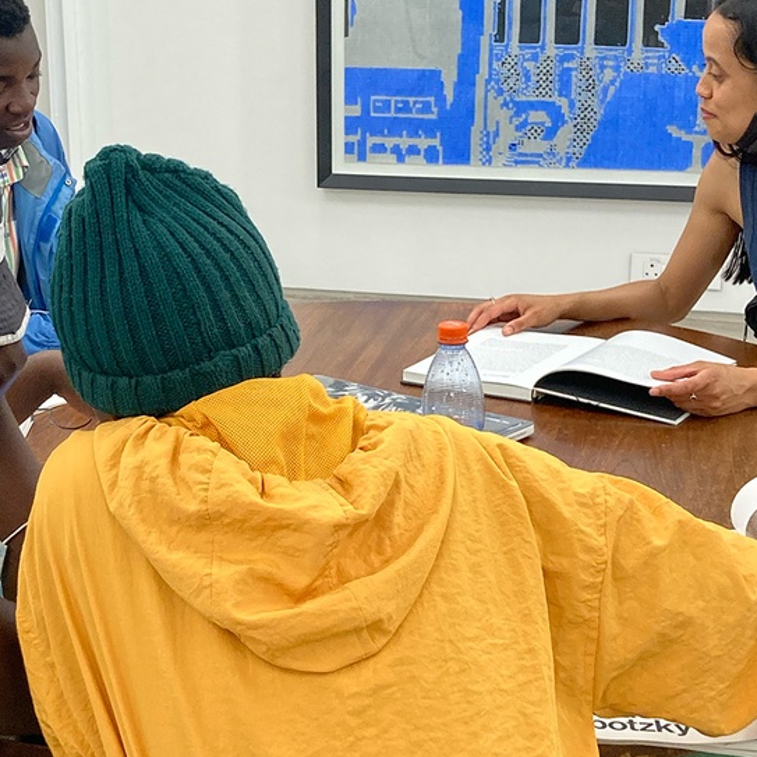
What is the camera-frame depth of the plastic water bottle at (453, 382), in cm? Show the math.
Edges: (460, 321), (460, 423)
Actual size parallel to the image plane ~ 12.9 cm
Size in pixels = 423 - 321 = 102 px
Focal length ~ 1660 px
Depth = focal length * actual size / size in pixels = 1660 * 12.9 / 102 = 209.9 cm
